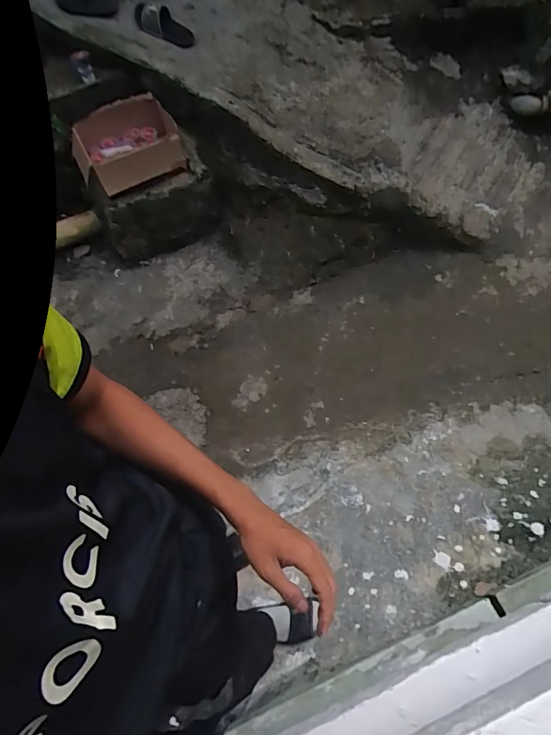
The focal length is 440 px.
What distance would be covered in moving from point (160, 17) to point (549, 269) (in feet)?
5.857

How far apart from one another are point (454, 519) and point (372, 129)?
1480 millimetres

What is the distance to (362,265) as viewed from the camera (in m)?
1.825

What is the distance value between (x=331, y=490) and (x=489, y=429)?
2.066ft

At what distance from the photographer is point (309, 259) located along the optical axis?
182.2 centimetres

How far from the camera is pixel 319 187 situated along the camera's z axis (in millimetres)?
1680

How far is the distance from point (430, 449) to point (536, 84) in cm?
156.8

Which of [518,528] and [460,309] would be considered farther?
[460,309]

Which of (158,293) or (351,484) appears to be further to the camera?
(158,293)

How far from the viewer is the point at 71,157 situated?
63.63 inches

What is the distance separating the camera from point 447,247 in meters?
1.850

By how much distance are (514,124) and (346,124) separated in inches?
32.58

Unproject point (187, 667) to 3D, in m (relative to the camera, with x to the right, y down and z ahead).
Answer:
(-0.093, 0.316, 0.461)

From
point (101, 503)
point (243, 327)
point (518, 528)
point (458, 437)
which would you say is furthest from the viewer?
point (243, 327)

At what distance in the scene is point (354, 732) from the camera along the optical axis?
61.1cm

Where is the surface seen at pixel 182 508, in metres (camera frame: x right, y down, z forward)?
(-0.107, 0.164, 0.505)

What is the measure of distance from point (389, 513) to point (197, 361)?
90.3cm

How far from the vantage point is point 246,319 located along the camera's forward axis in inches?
69.78

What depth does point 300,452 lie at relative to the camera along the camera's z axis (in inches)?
62.67

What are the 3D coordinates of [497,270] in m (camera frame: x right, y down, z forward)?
(0.946, -0.415, 1.862)

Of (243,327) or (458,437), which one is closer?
(458,437)

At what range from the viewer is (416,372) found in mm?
1712

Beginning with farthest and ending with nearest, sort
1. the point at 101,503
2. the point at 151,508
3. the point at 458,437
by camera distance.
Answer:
the point at 458,437, the point at 151,508, the point at 101,503
